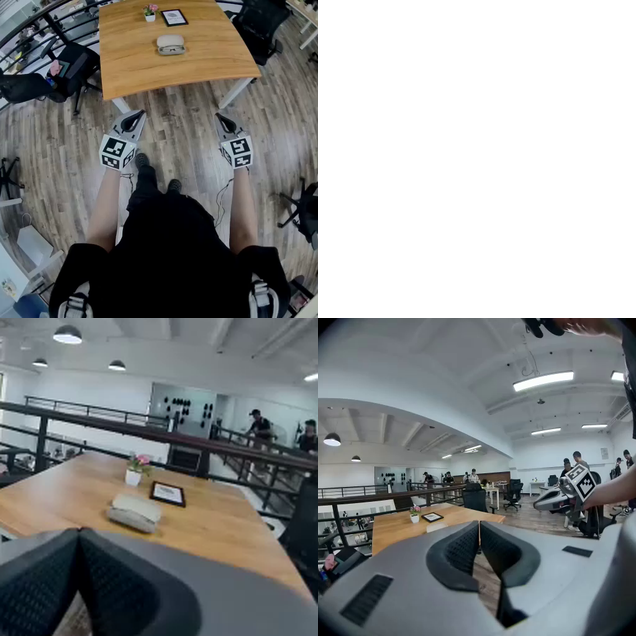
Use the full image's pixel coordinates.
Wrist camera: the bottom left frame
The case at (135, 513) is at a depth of 72.4 cm.
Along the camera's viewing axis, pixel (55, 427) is 660.7 cm out.
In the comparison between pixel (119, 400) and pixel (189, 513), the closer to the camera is pixel (189, 513).
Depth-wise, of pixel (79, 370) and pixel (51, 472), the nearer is pixel (51, 472).
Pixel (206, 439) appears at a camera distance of 147.0 cm.
